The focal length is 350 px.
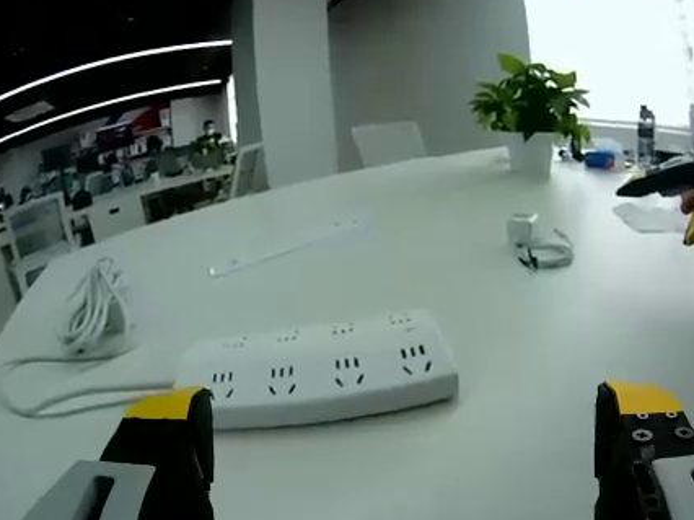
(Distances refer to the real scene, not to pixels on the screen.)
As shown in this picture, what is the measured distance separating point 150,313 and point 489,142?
8.589 feet

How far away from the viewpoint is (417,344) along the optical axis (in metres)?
0.23

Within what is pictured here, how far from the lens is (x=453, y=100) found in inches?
99.72

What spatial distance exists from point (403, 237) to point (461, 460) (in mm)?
385

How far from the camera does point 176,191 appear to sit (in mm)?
2426

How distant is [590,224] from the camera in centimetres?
45.4

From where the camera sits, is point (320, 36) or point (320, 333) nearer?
point (320, 333)

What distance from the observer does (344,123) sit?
12.659ft

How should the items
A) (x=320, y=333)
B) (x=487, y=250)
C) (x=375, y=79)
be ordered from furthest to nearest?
(x=375, y=79) > (x=487, y=250) > (x=320, y=333)

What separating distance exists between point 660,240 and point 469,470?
453 millimetres

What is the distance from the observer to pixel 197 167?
2.51 m

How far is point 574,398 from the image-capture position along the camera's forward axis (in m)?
0.18

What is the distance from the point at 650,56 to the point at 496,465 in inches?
93.89

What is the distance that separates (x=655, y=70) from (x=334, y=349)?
236.3cm

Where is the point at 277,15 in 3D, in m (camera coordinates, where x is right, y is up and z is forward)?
(-0.663, 2.014, 2.329)

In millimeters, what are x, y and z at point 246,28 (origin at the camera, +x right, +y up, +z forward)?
(-945, 1949, 2403)

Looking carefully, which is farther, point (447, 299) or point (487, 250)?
point (487, 250)

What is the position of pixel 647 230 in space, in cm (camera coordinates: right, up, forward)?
(46.5, 3.7, 38.5)

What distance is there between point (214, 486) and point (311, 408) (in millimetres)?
84

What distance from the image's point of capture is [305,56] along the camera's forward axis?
8.515 feet

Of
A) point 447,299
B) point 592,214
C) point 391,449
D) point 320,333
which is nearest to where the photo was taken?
point 391,449

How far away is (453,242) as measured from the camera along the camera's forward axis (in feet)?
1.55
